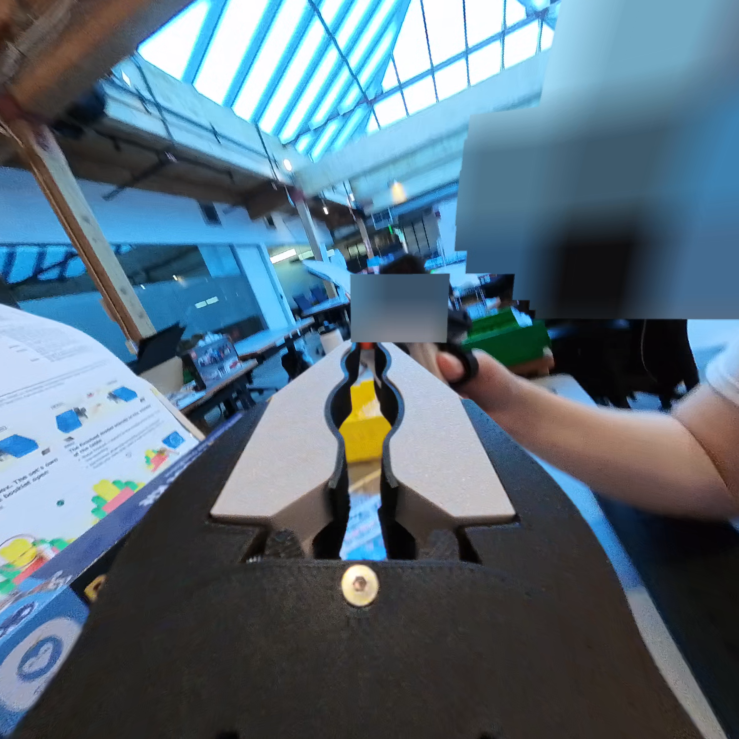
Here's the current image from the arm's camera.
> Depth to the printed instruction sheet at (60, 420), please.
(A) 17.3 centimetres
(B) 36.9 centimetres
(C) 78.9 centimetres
(B) 36.9 centimetres
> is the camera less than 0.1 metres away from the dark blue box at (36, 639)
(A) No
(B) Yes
(A) No
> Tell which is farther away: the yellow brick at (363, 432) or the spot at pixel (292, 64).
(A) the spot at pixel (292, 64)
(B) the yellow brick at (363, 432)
(A) the spot at pixel (292, 64)
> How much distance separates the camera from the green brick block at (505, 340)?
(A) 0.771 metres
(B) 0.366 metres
(A) 0.771 metres
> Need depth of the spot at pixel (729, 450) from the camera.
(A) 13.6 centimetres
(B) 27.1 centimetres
(B) 27.1 centimetres
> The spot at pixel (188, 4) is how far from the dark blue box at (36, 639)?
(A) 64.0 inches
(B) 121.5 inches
(B) 121.5 inches
